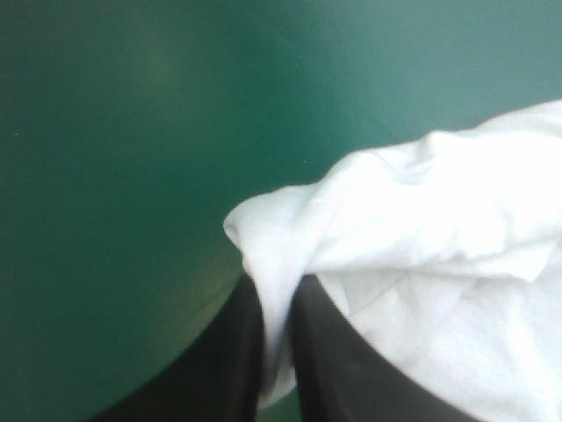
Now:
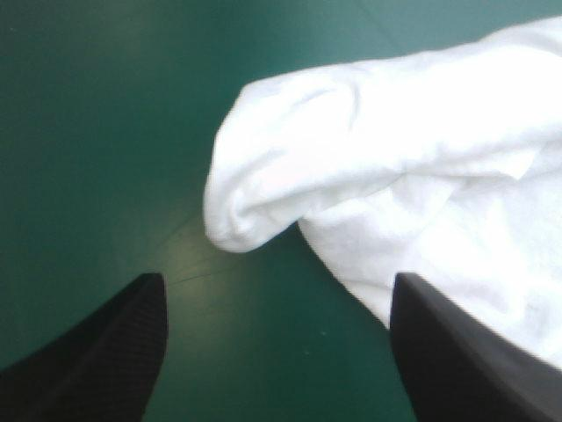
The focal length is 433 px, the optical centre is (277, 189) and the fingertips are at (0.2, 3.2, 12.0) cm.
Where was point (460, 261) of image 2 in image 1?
[478, 372]
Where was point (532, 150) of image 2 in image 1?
[546, 247]
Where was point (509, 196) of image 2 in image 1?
[530, 293]
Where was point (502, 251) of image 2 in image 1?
[527, 359]
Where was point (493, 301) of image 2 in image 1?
[521, 417]
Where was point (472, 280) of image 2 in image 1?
[494, 394]
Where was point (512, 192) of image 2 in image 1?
[533, 289]
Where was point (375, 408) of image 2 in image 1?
out of view
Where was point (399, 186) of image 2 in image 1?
[404, 286]
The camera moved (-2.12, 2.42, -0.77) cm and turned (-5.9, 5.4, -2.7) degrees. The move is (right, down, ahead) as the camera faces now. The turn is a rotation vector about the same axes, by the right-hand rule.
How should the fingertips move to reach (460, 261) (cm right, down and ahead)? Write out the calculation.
Same point in image 1: (478, 372)
Lens distortion: small
Without the rotation = (478, 372) rotated by (5.9, -5.4, 2.7) degrees = (417, 323)
Disparity in y = 323 - 261 = 62 px
Pixels from centre = 323 - 189 = 134 px
Depth = (focal length · move down - pixels from centre · move ahead) / disparity = (433 · 2.42 - 134 · (-0.77)) / 62 = (1047.86 - (-103.18)) / 62 = 1151.04 / 62 = 18.6 cm
Right of the camera = (x - centre x) · depth / focal length = (460 - 277) · 18.6 / 433 = 7.9 cm
Down from the camera = (y - centre y) · depth / focal length = (261 - 189) · 18.6 / 433 = 3.1 cm
From the fingertips = (right, down, depth) - fingertips = (7.9, 3.1, 18.6) - (0.2, 3.2, 12.0) = (7.7, -0.1, 6.6) cm
Would closing now pinch that exact spot? no
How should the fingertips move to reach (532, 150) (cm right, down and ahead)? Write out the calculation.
Same point in image 1: (546, 247)
Lens distortion: small
Without the rotation = (546, 247) rotated by (5.9, -5.4, 2.7) degrees = (488, 211)
Disparity in y = 211 - 150 = 61 px
Pixels from centre = 211 - 189 = 22 px
Depth = (focal length · move down - pixels from centre · move ahead) / disparity = (433 · 2.42 - 22 · (-0.77)) / 61 = (1047.86 - (-16.94)) / 61 = 1064.8 / 61 = 17.5 cm
Right of the camera = (x - centre x) · depth / focal length = (532 - 277) · 17.5 / 433 = 10.3 cm
Down from the camera = (y - centre y) · depth / focal length = (150 - 189) · 17.5 / 433 = -1.6 cm
From the fingertips = (right, down, depth) - fingertips = (10.3, -1.6, 17.5) - (0.2, 3.2, 12.0) = (10.1, -4.8, 5.5) cm
Would closing now pinch that exact spot? no
